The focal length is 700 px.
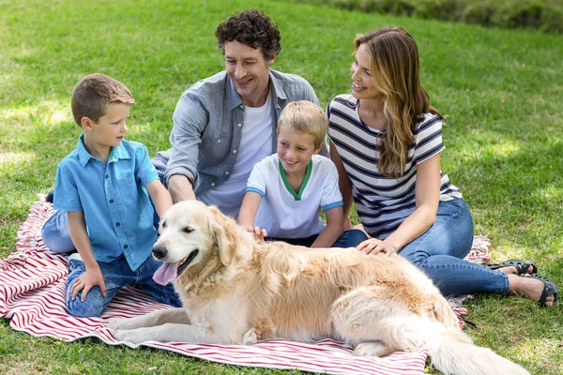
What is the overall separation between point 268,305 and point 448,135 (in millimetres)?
4940

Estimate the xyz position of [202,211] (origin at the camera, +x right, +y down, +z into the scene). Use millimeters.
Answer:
(-428, 129, 3801)

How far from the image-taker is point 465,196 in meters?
6.66

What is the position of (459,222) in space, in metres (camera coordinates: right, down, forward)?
(1.22, 0.24, 4.84)

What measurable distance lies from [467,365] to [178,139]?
8.34 ft

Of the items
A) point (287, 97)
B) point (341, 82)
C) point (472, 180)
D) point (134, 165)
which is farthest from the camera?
point (341, 82)

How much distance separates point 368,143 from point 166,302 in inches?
68.7

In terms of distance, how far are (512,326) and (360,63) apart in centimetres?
193

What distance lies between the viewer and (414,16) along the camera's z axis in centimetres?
1460

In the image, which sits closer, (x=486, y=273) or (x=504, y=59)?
(x=486, y=273)

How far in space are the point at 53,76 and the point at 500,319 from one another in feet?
23.1

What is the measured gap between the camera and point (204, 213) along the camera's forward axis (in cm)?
380

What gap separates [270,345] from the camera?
3.94 metres

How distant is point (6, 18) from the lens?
39.3 feet

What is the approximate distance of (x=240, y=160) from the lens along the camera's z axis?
5.30m

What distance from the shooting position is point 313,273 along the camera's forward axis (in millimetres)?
4035

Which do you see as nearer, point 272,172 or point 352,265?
point 352,265

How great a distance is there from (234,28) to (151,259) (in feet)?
5.36

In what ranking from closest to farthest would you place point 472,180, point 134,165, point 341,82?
1. point 134,165
2. point 472,180
3. point 341,82

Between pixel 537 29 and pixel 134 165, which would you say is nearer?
pixel 134 165

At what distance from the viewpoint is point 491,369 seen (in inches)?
137

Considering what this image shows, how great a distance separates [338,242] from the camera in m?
4.93

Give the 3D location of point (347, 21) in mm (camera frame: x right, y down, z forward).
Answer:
(1269, -3196, 13516)
